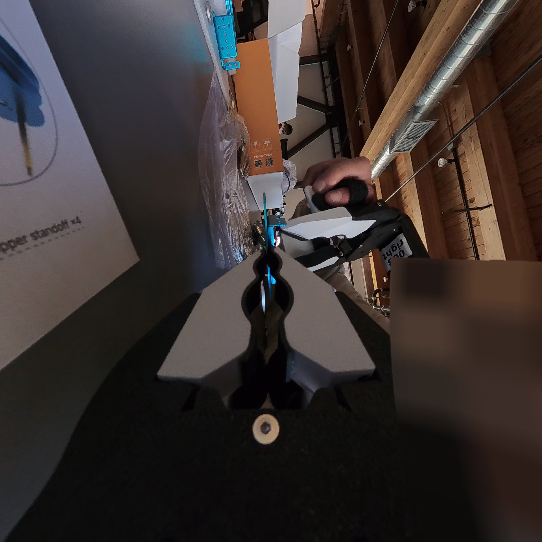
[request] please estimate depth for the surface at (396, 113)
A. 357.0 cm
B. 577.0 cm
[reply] A
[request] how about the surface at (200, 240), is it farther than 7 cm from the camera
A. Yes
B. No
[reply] A
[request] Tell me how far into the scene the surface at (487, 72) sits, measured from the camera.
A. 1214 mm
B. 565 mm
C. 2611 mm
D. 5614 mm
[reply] C
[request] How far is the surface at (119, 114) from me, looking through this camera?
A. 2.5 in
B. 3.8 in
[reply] B
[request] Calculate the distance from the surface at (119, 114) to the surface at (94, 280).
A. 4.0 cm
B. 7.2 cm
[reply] B
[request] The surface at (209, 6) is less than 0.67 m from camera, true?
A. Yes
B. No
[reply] A
